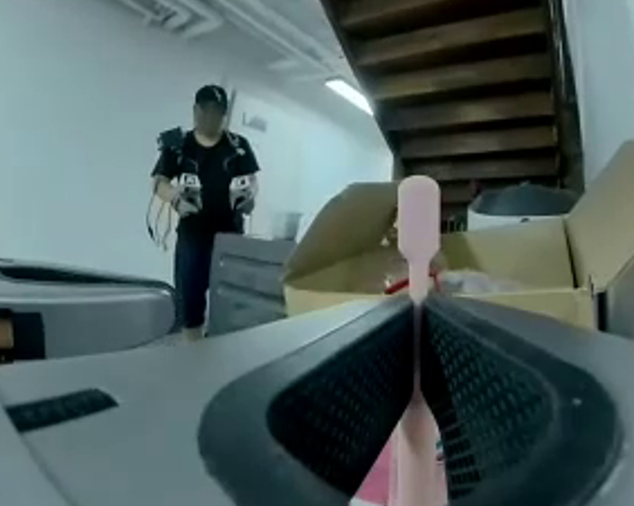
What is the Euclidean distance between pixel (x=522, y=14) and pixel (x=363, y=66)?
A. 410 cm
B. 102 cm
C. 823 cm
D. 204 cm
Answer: B.
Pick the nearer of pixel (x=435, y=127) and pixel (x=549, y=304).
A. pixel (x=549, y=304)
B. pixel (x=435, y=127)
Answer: A.
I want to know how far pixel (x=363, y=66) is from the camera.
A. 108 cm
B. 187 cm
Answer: B.
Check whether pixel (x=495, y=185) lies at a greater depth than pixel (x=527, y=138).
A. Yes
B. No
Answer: A.
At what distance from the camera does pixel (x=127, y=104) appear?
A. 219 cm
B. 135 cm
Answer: A.
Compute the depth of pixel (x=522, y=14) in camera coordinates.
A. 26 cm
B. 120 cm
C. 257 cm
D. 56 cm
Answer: B.
